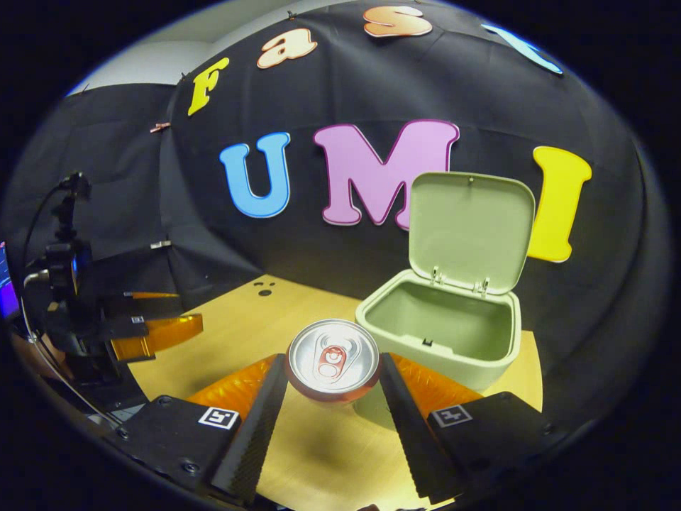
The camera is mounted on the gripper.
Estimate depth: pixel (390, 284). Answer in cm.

34.0 centimetres

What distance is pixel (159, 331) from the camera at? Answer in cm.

16.1 centimetres

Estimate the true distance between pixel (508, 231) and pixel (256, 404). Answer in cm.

35.1 centimetres

